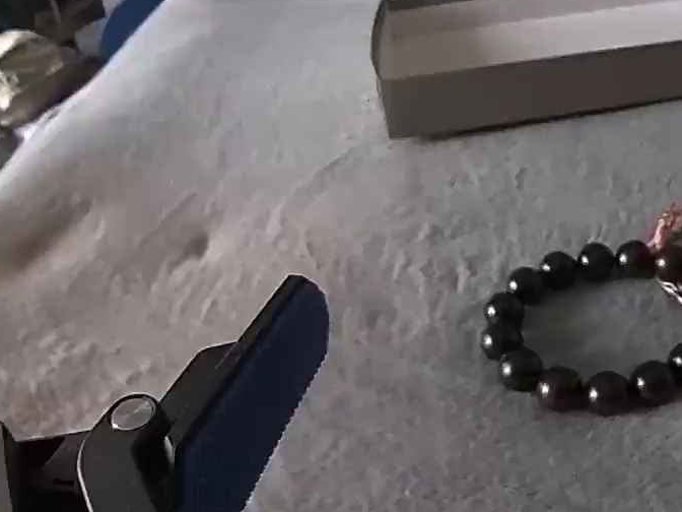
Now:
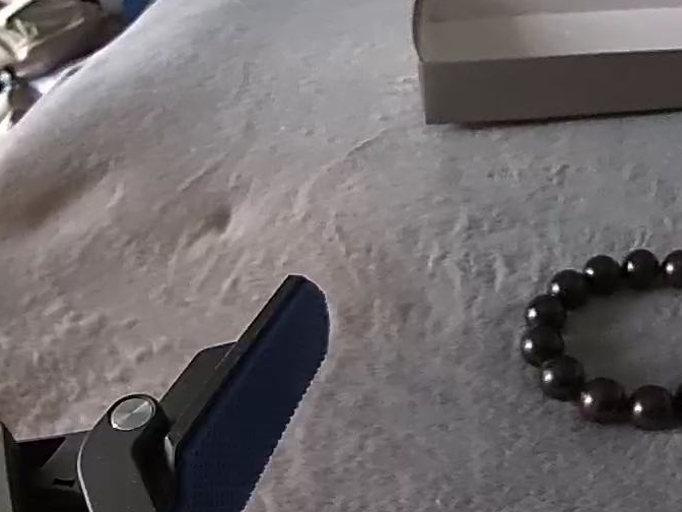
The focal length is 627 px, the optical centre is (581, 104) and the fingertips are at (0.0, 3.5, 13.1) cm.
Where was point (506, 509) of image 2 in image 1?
[471, 497]
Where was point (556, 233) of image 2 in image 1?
[515, 233]
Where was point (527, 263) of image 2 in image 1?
[487, 264]
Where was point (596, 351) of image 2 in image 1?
[555, 343]
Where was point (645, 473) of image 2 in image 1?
[604, 456]
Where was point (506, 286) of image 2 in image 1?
[468, 288]
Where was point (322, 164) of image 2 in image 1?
[291, 185]
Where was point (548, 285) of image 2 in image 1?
[506, 284]
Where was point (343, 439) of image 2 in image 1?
[318, 440]
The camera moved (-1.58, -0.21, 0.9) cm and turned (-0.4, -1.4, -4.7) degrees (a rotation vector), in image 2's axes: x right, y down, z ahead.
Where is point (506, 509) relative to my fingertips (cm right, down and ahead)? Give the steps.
Same point in image 1: (471, 497)
Lens distortion: too large to triangulate
Depth ≈ 14.1 cm
Right of the camera ≈ -2.0 cm
Down from the camera ≈ 10.8 cm
From the fingertips = (right, down, depth) − fingertips = (-2.0, 10.8, 14.1) − (0.0, 3.5, 13.1) = (-2.0, 7.3, 1.0) cm
Is that point where the fingertips would close? no
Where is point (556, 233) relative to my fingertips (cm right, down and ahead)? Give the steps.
Same point in image 1: (515, 233)
Lens distortion: small
Corrected for the turn = (515, 233) rotated by (0.4, 1.4, 4.7) degrees = (520, 223)
Disparity in x = 520 − 556 = -36 px
Pixels from centre = 520 − 581 = -61 px
Depth = (focal length × move right − pixels from centre × move ahead) / disparity = (627 × (-1.58) − (-61) × 0.9) / (-36) = (-990.66 − (-54.9)) / (-36) = -935.76 / (-36) = 26.0 cm
Right of the camera = (x − centre x) × depth / focal length = (556 − 581) × 26.0 / 627 = -1.0 cm
Down from the camera = (y − centre y) × depth / focal length = (233 − 104) × 26.0 / 627 = 5.3 cm
From the fingertips = (right, down, depth) − fingertips = (-1.0, 5.3, 26.0) − (0.0, 3.5, 13.1) = (-1.0, 1.8, 12.9) cm
Is that point where the fingertips would close? no
